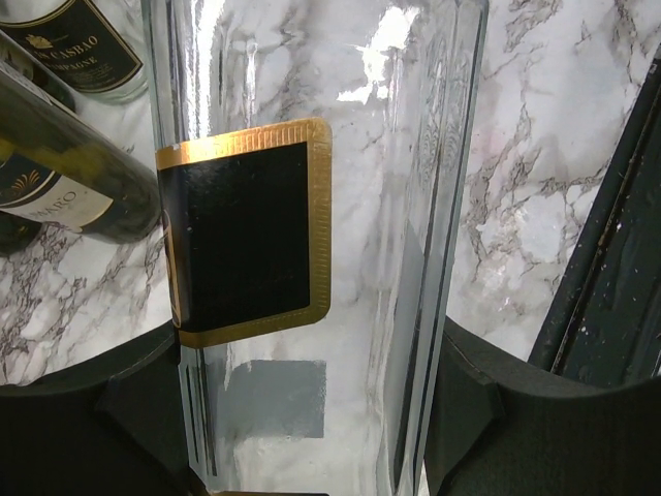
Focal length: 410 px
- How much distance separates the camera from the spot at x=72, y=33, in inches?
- 11.1 in.
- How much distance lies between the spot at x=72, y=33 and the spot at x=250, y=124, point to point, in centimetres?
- 29.7 cm.
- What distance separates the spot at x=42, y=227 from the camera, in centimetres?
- 35.3 cm.
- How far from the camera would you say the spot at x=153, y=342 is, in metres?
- 0.098 m.
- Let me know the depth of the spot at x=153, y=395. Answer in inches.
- 3.4 in.
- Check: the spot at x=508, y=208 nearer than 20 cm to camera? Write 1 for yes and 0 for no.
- 0
